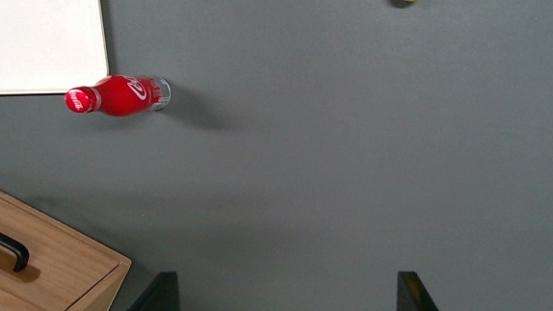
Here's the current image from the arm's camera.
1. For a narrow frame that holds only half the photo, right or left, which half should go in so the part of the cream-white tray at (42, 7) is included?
left
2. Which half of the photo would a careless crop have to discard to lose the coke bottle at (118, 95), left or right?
left
